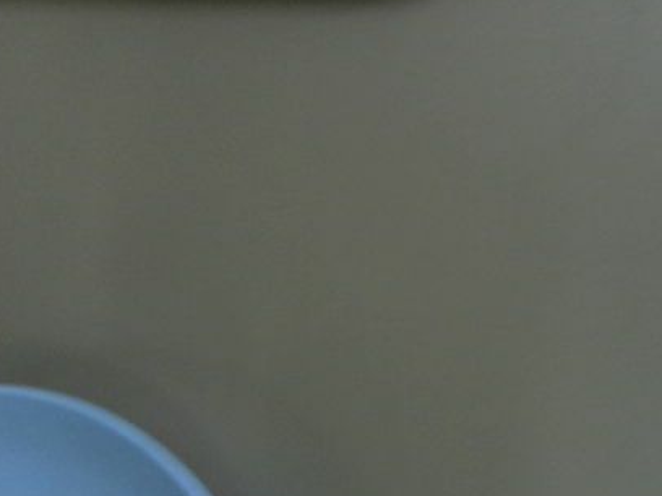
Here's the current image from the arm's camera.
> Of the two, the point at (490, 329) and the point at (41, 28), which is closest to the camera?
The point at (490, 329)
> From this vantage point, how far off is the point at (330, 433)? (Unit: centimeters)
27.6 centimetres
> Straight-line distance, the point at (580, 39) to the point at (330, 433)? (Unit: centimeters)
17.4 centimetres
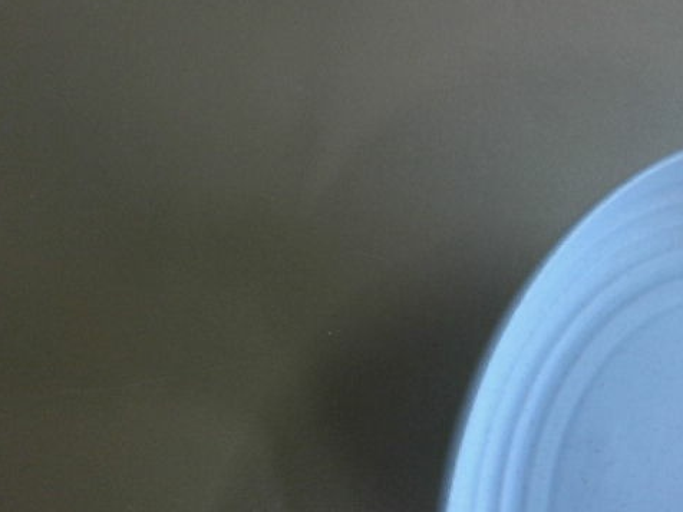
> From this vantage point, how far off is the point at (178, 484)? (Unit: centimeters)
20.1 centimetres
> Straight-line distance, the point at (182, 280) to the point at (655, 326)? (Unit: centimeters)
14.1 centimetres
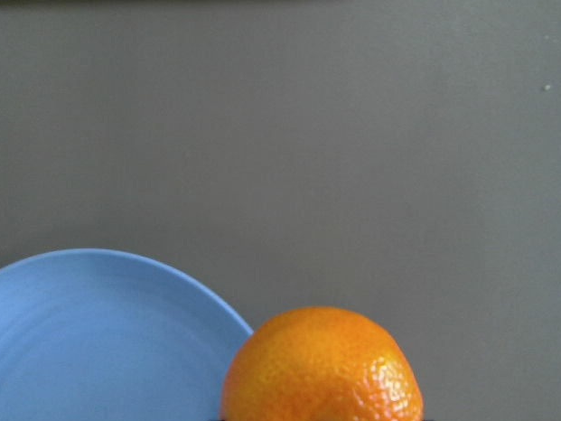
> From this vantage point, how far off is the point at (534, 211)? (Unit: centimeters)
22.1 centimetres
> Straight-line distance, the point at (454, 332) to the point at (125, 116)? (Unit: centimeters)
22.5 centimetres
